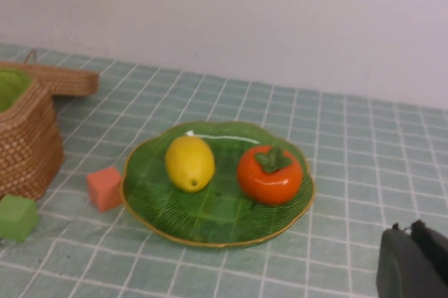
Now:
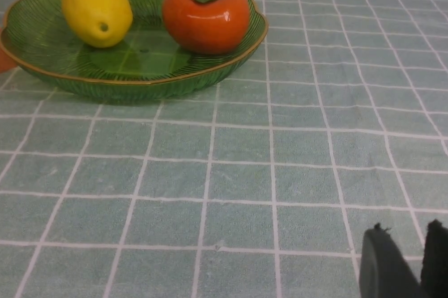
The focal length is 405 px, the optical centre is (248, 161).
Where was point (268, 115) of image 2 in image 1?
[306, 272]
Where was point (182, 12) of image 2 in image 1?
[250, 178]
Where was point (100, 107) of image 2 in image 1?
[184, 251]
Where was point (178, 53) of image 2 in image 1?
[244, 199]
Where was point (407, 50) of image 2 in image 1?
[429, 213]
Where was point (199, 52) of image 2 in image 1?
[259, 203]
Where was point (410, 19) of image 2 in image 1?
[438, 177]
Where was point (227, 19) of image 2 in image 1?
[284, 185]
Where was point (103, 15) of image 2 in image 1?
[194, 175]
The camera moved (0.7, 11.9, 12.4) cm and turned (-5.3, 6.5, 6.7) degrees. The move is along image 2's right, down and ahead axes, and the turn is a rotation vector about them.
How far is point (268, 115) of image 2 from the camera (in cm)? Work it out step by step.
Match in image 1: (306, 272)
Lens distortion: small
Corrected for the turn = (306, 272) rotated by (5.3, -6.5, -6.7) degrees = (269, 227)
Parallax in y = 227 − 115 = 112 px
Pixels from centre = 227 − 161 = 66 px
Depth = (focal length × move down − pixels from centre × move ahead) ÷ parallax = (405 × 11.9 − 66 × 12.4) ÷ 112 = (4819.5 − 818.4) ÷ 112 = 4001.1 ÷ 112 = 35.7 cm
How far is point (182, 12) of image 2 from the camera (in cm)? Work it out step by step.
Match in image 1: (250, 178)
Lens distortion: small
Corrected for the turn = (250, 178) rotated by (5.3, -6.5, -6.7) degrees = (204, 143)
Parallax in y = 143 − 12 = 131 px
Pixels from centre = 143 − 161 = -18 px
Depth = (focal length × move down − pixels from centre × move ahead) ÷ parallax = (405 × 11.9 − (-18) × 12.4) ÷ 131 = (4819.5 − (-223.2)) ÷ 131 = 5042.7 ÷ 131 = 38.5 cm
